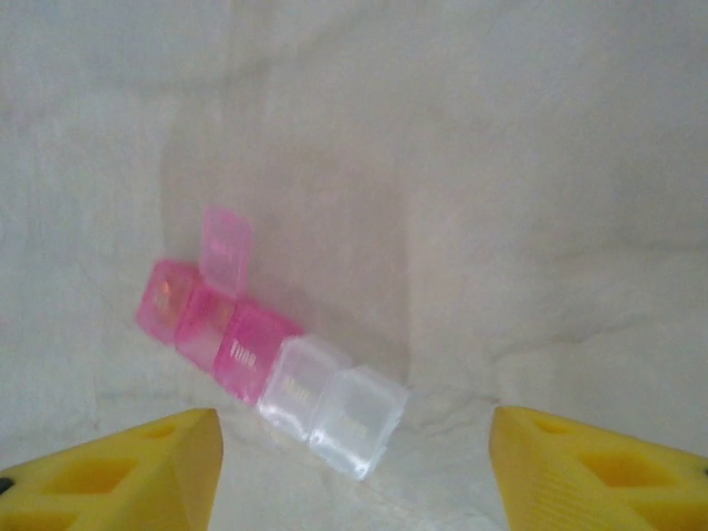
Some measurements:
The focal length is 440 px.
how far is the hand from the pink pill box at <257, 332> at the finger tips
11.3 centimetres away.
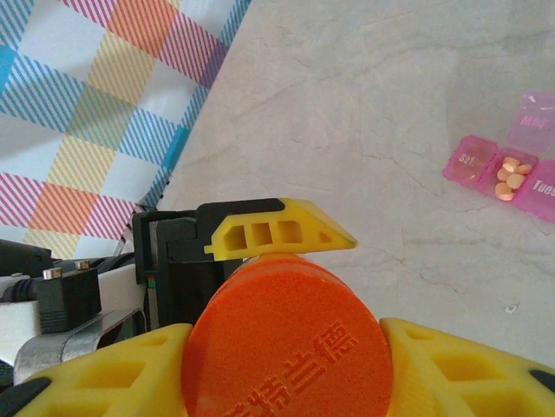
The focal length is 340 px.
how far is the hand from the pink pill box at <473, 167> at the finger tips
24.7 centimetres away.
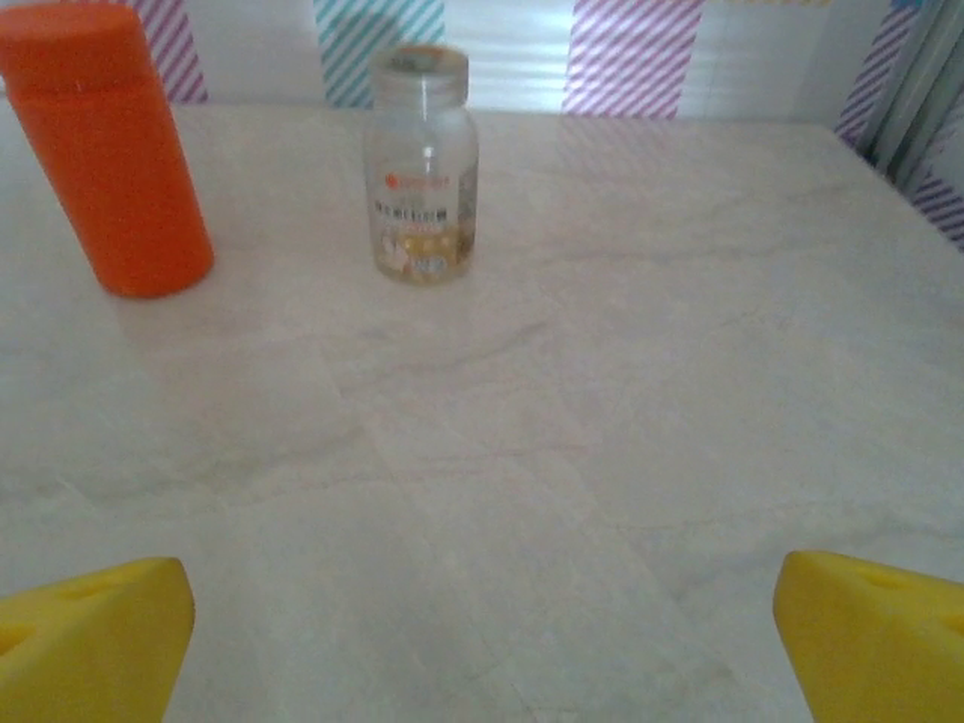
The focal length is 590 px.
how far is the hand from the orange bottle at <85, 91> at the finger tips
22.3 centimetres away.
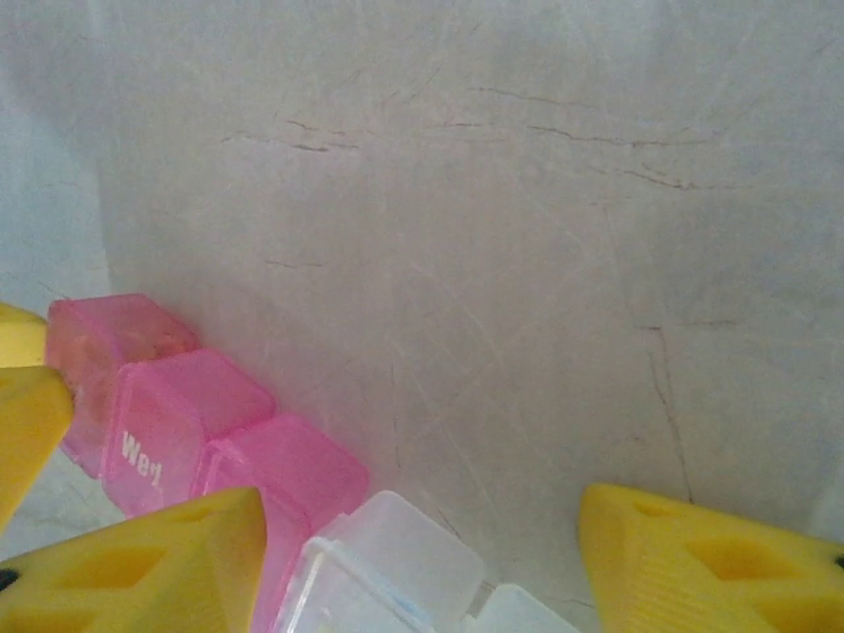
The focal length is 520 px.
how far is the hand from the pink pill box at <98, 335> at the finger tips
8.5 centimetres away.
